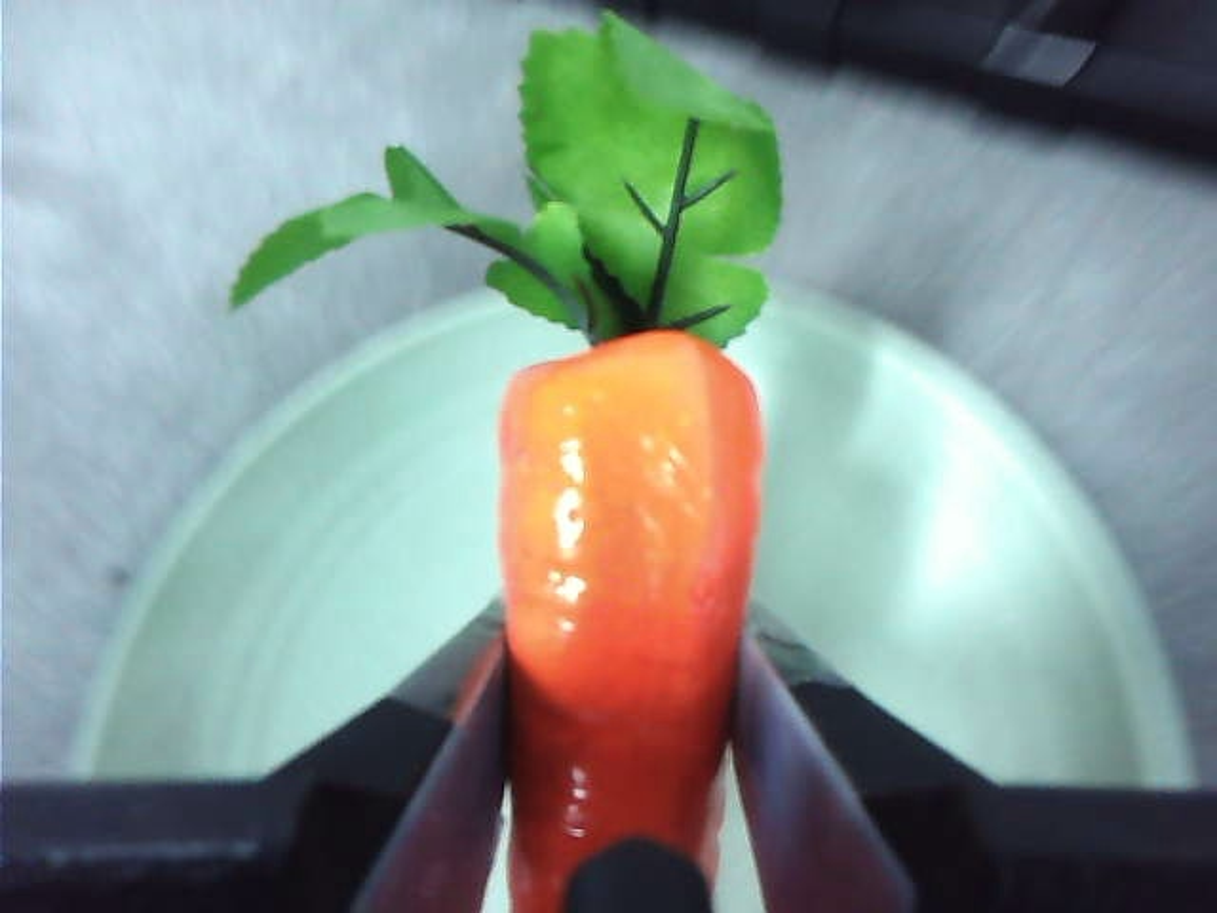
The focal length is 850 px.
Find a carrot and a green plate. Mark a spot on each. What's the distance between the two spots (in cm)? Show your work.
Carrot: at (632, 446), depth ~ 10.5 cm
Green plate: at (936, 556), depth ~ 18.9 cm
Gap across the image ~ 7.2 cm
Depth gap = 18.9 - 10.5 = 8.4 cm
Straight-line distance = sqrt(gap across the image**2 + depth gap**2) = sqrt(7.2**2 + 8.4**2) = 11.1 cm
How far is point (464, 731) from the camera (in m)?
0.094
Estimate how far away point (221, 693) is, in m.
0.209
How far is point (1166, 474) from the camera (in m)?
0.188
